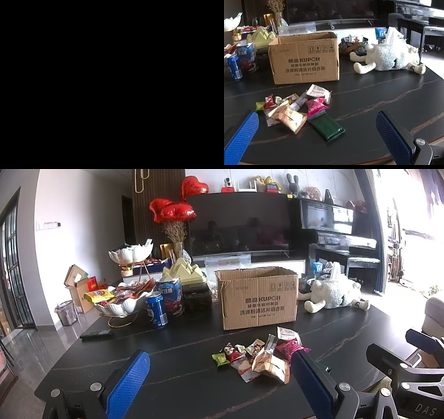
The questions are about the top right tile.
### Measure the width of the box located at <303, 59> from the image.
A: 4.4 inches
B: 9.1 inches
B

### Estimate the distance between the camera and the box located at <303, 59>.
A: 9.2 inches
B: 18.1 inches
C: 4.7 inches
B

